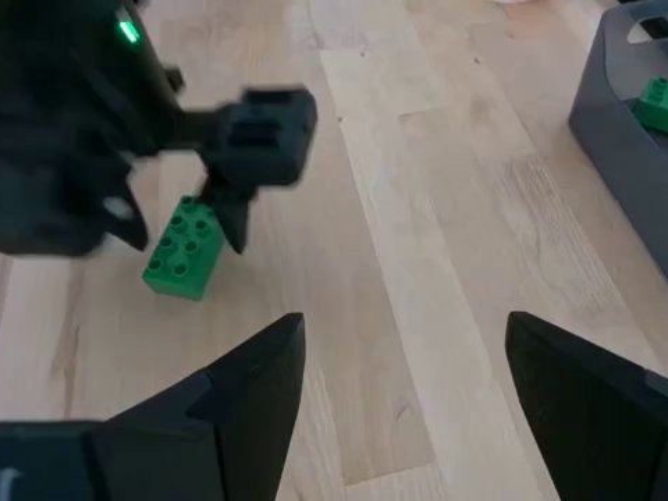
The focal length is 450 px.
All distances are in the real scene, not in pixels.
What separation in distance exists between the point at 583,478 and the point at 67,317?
28.8 centimetres

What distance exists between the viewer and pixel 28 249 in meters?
0.172

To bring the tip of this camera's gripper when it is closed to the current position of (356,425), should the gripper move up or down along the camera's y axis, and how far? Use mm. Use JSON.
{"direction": "down", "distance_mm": 73}

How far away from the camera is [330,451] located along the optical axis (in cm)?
23.0

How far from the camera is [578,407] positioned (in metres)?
0.074

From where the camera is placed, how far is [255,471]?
73 millimetres

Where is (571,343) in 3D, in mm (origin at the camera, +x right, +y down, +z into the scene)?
(45, 18, 83)

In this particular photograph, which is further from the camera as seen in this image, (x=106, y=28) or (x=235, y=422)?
(x=106, y=28)

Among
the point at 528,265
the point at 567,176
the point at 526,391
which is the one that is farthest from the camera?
the point at 567,176

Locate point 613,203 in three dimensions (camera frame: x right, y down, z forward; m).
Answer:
(0.193, -0.032, 0.300)

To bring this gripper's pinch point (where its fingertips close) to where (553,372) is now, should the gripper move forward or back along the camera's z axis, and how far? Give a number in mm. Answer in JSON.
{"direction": "back", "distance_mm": 27}

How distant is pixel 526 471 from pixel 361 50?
1.136ft

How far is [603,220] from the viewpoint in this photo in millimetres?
293

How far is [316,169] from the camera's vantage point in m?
0.329

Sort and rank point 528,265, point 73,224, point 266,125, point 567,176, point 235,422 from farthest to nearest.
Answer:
point 567,176, point 528,265, point 266,125, point 73,224, point 235,422

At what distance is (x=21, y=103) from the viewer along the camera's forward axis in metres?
0.166

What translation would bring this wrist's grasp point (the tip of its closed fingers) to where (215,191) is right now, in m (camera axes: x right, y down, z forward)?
(-0.073, -0.047, 0.109)

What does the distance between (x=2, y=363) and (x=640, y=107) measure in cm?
45.4

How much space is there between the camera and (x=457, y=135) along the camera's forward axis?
1.112 feet

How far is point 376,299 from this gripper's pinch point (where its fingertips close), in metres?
0.165

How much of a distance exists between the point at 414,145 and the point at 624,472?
296mm

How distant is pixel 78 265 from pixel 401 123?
0.248 metres

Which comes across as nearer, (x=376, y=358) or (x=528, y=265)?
(x=376, y=358)

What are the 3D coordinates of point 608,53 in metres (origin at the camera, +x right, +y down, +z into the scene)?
(0.183, -0.131, 0.288)

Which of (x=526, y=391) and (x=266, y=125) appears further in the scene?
(x=266, y=125)

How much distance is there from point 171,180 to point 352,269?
15.0cm

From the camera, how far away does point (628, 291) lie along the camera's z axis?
0.872 feet
